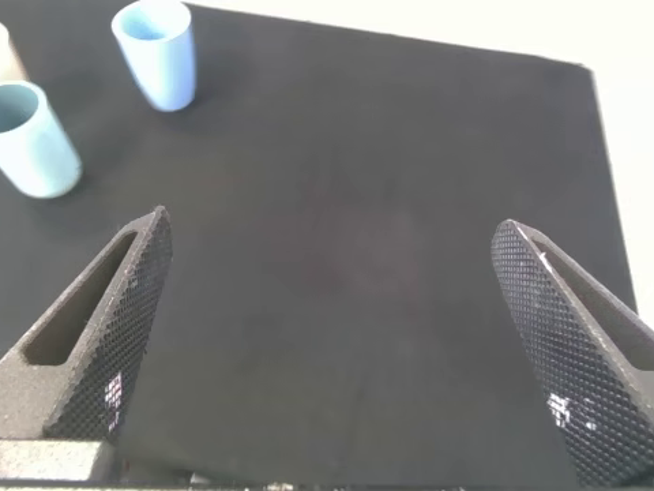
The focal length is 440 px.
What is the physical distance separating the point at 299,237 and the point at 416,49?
0.357 metres

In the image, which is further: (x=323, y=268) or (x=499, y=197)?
(x=499, y=197)

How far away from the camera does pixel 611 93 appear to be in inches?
23.90

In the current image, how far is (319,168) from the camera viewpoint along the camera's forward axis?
0.503 m

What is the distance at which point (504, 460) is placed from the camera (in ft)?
1.178

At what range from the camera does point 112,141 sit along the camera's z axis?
50.4 centimetres

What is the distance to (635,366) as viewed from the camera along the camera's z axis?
0.086m

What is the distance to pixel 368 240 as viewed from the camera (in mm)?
457

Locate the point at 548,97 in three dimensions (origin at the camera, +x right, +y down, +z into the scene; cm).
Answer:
(28.9, -19.3, 59.5)

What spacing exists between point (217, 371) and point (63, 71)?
461 mm

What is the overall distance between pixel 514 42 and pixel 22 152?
0.639m

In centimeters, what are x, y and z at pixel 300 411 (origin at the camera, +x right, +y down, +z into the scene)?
(-2.2, 13.8, 36.5)

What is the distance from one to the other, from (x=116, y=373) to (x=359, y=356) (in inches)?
12.77

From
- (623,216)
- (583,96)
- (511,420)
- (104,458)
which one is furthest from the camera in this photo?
(583,96)

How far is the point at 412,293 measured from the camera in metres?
0.429

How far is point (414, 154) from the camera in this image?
1.721ft

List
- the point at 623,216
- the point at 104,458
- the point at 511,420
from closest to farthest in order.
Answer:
the point at 104,458 → the point at 511,420 → the point at 623,216

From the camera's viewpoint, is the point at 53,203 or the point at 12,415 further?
the point at 53,203

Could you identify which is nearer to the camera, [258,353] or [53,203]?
[258,353]

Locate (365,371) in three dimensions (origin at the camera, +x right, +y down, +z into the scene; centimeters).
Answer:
(3.3, 11.0, 38.7)

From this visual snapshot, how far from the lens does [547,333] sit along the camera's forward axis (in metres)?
0.103

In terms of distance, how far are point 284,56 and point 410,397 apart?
18.38 inches

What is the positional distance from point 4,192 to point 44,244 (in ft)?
0.296
